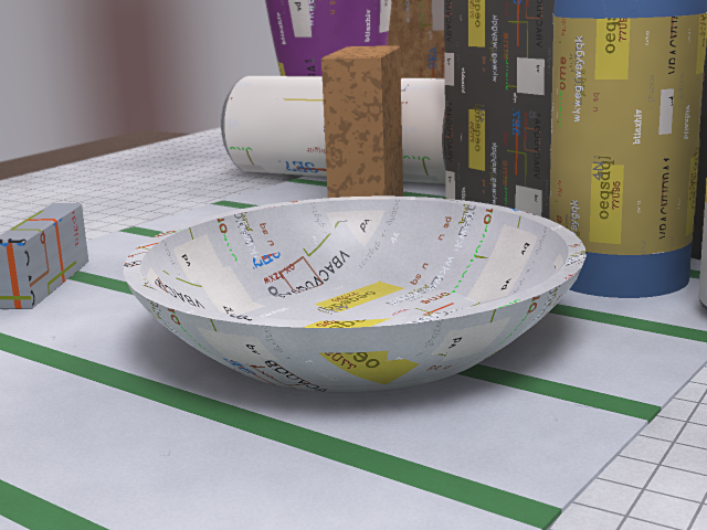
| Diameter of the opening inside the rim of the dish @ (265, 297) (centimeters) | 12.7 cm |
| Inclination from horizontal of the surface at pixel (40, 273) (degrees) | 90° |
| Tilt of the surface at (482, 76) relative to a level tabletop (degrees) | 90° |
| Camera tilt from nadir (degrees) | 73° |
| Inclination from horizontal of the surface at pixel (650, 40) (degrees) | 90° |
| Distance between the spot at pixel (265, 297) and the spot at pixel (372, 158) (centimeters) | 11.3 cm |
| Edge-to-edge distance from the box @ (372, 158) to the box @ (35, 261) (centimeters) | 10.6 cm |
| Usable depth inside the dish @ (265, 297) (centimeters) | 2.5 cm |
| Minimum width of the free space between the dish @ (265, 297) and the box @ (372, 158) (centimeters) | 6.3 cm |
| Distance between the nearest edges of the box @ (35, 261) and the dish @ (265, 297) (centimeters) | 4.8 cm |
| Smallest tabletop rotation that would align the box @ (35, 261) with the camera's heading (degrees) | 6° |
